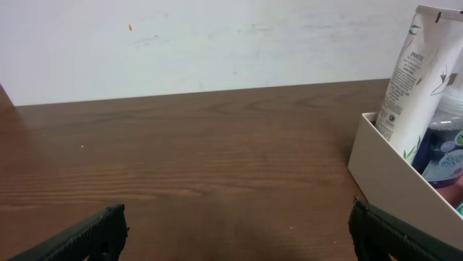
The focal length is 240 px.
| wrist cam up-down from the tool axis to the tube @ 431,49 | 0.05 metres up |
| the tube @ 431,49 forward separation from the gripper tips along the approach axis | 0.15 metres |
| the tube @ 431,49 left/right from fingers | 0.18 metres to the right |
